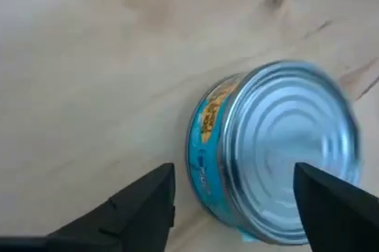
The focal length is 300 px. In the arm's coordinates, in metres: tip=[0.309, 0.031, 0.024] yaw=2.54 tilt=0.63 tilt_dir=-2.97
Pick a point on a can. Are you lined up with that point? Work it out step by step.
Can: at (282, 152)
Going straight down, the gripper lands at: (230, 172)
Offset right in the picture ≈ 0.027 m
Offset up in the picture ≈ 0.007 m
Picture right, in the arm's axes = (cos(yaw), sin(yaw)) = (cos(2.54), sin(2.54)) = (-0.824, 0.566)
Picture up, in the arm's axes = (-sin(yaw), cos(yaw)) = (-0.566, -0.824)
Move = offset right × picture right + offset up × picture up = 0.027 × (-0.824, 0.566) + 0.007 × (-0.566, -0.824) = (-0.026, 0.010) m
Target = tip + move = (0.309, 0.031) + (-0.026, 0.010) = (0.283, 0.041) m
Distance to move = √((-0.026)² + 0.010²) = 0.028 m
Lined up (within 0.02 m)? 0.028 ≥ 0.02, so no
